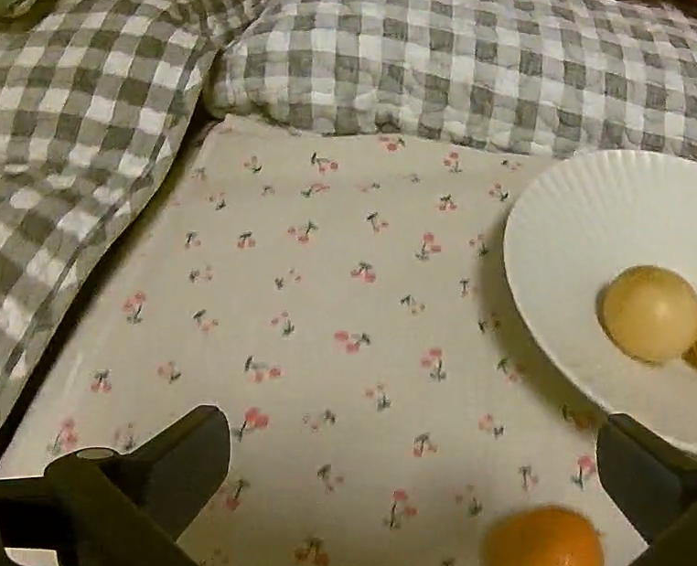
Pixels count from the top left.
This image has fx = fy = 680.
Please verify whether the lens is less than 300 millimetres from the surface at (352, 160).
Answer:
No.
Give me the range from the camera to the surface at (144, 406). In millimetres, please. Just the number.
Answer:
301
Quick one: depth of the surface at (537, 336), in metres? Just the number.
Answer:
0.284
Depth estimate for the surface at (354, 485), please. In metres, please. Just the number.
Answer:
0.282
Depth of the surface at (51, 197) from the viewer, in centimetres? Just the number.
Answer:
32.7
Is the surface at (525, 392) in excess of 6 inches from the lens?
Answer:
Yes.
